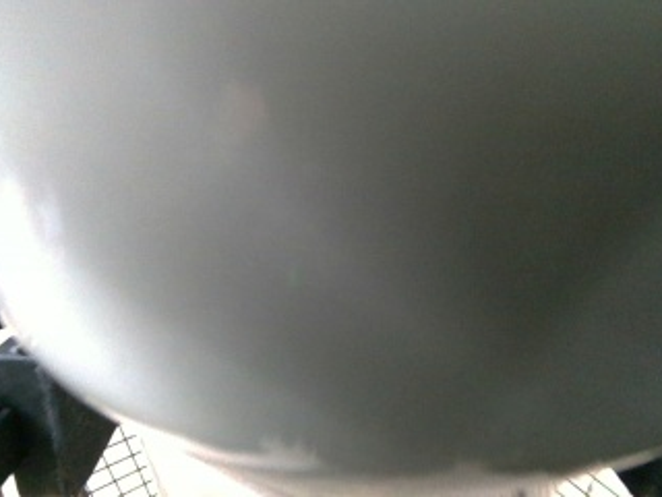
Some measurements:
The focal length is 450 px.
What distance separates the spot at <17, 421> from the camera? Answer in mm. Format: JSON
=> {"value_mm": 64}
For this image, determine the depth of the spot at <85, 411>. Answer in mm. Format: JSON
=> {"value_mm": 71}
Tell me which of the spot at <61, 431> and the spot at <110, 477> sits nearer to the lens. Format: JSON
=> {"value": "spot at <61, 431>"}
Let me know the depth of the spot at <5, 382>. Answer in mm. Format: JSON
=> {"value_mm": 63}
